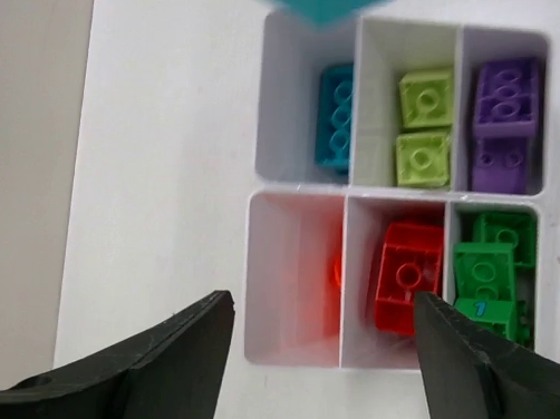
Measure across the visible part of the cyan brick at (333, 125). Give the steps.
True size ≈ 7.0 cm
Endpoints: (331, 170), (337, 64)
Size in the image = √((337 - 331)² + (170 - 64)²) = 106 px
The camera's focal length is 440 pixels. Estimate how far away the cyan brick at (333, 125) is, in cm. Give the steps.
Distance from the camera = focal length · true size / size in the image = 440 · 7.0 / 106 = 29.1 cm
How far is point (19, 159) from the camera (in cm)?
42.0
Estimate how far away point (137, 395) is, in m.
0.081
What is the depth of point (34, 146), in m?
0.432
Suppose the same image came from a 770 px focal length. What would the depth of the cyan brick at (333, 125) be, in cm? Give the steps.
Distance from the camera = focal length · true size / size in the image = 770 · 7.0 / 106 = 50.8 cm
